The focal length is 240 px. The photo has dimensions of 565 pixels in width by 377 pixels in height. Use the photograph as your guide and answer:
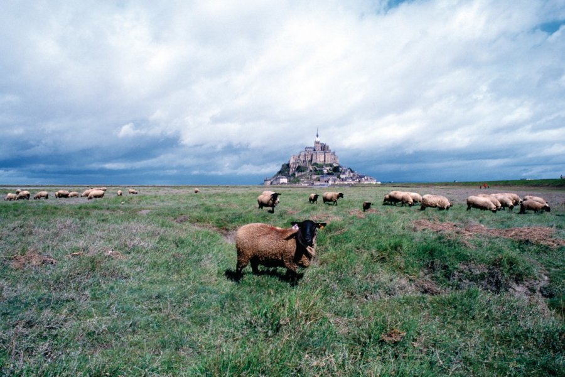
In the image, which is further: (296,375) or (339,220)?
(339,220)

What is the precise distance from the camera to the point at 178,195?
138 feet

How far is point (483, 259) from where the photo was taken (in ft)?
26.9

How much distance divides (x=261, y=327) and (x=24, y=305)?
15.7ft

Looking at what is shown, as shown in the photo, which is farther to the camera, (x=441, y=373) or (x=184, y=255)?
(x=184, y=255)

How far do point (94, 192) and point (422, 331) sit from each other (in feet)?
155

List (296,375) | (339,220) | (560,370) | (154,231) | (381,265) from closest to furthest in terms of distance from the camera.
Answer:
(296,375)
(560,370)
(381,265)
(154,231)
(339,220)

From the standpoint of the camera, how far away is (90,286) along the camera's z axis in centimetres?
579

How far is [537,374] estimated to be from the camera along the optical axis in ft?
12.2

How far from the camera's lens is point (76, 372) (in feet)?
9.64

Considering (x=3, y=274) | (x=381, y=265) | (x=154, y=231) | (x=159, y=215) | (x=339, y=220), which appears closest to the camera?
(x=3, y=274)

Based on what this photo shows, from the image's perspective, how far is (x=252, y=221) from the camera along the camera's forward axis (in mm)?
16547

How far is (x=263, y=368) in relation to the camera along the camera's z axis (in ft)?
9.89

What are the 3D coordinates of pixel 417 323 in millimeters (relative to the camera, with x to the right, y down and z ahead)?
(2567, 2555, 4492)

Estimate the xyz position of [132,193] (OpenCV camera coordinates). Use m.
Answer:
(-31.97, 1.14, 50.56)

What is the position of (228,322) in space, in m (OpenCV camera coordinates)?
(-0.99, 2.47, 4.36)

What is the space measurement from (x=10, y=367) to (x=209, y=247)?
735 cm

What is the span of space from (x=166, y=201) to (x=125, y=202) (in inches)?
175

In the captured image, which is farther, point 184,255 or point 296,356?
point 184,255

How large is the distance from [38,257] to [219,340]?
7.10 meters

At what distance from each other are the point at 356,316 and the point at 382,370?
172 cm

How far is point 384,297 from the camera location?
6.61 m

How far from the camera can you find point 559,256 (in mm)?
8648
